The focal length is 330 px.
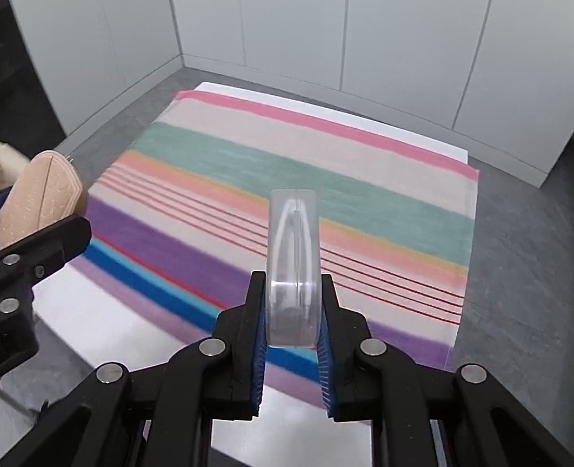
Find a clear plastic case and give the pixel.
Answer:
(292, 268)

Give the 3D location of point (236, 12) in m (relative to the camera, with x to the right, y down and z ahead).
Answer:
(-0.214, -0.916, 1.158)

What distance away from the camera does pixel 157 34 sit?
1.300 meters

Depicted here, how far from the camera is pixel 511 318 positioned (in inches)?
30.97

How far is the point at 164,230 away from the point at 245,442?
0.285 metres

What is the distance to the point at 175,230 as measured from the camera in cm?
42.8

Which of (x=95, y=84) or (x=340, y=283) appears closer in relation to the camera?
(x=340, y=283)

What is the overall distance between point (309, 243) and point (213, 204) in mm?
372

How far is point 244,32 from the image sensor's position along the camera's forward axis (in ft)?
4.029

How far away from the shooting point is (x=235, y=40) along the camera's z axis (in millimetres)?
1286

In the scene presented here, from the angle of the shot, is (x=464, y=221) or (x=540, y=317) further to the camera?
(x=540, y=317)

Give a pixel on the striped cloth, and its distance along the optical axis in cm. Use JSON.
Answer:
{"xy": [231, 163], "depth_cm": 49.7}

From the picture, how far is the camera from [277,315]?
9.4 cm

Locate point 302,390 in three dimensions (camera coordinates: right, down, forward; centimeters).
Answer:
(1.6, 16.2, 31.6)

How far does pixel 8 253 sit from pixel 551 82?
4.061ft

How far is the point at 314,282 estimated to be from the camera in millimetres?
93

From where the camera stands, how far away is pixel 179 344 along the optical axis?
1.128ft

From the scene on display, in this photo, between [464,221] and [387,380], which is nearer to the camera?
[387,380]

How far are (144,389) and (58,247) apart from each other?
0.270 ft

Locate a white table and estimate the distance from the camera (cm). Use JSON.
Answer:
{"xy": [285, 441], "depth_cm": 28.6}
